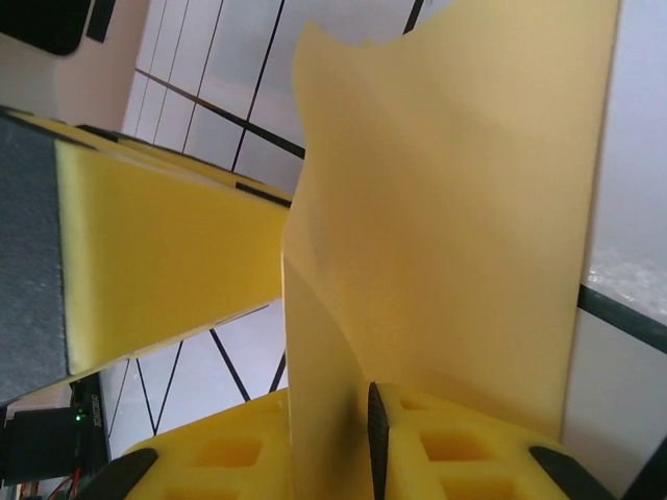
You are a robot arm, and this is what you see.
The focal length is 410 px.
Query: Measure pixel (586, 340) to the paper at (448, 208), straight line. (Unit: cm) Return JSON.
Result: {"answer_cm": 4.0}
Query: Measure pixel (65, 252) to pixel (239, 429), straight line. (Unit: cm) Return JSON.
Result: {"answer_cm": 4.0}
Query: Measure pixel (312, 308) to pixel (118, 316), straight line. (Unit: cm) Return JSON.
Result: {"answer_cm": 3.3}
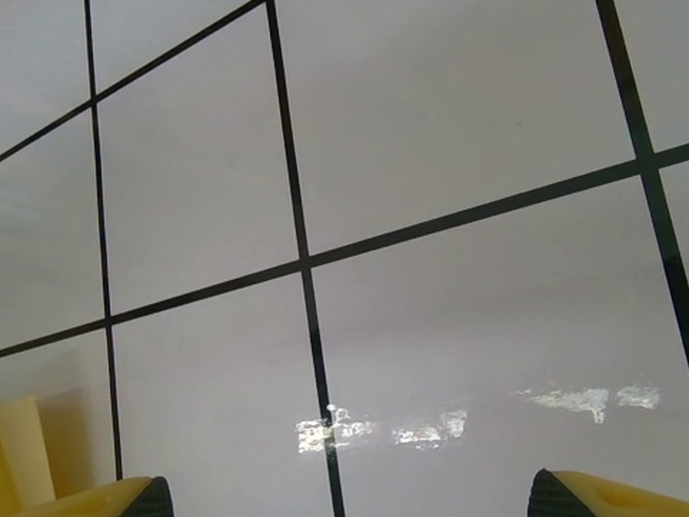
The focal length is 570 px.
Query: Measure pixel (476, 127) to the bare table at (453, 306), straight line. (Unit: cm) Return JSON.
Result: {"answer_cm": 5.0}
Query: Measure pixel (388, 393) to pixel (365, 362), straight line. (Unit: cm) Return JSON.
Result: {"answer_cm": 1.2}
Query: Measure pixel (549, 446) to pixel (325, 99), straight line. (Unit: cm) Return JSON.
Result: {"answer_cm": 12.4}
